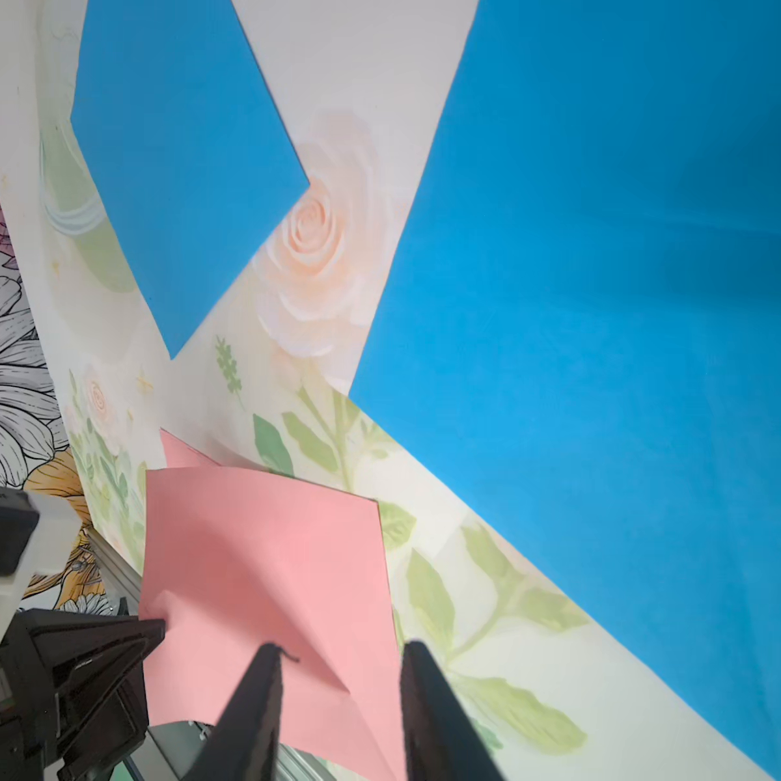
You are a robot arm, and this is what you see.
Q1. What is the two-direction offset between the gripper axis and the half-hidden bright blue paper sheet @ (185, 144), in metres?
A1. Left: 0.090 m; up: 0.101 m.

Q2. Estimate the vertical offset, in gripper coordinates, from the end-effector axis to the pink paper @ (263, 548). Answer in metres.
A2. Down: 0.129 m.

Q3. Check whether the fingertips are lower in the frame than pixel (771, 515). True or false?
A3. True.

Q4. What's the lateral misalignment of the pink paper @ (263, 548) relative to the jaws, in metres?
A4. Left: 0.057 m.

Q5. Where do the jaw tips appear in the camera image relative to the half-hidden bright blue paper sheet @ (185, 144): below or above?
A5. Below.

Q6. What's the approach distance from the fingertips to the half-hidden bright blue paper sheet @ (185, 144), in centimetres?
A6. 21.6 cm.

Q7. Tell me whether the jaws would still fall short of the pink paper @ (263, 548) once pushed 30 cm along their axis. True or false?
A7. False.

